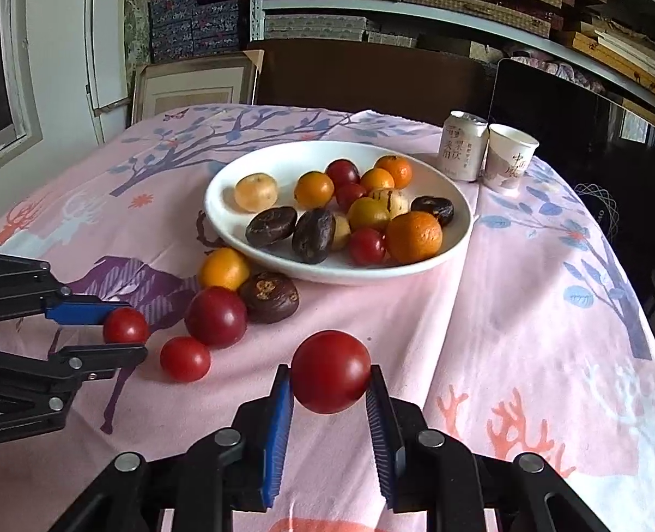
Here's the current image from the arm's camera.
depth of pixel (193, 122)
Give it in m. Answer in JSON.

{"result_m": 0.592}

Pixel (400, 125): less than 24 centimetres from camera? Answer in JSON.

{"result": false}

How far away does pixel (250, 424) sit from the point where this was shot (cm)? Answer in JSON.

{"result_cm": 7.9}

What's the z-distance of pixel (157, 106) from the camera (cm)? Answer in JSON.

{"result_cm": 124.6}

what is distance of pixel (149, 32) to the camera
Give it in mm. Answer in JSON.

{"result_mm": 1193}

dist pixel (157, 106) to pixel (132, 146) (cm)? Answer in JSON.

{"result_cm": 99.1}

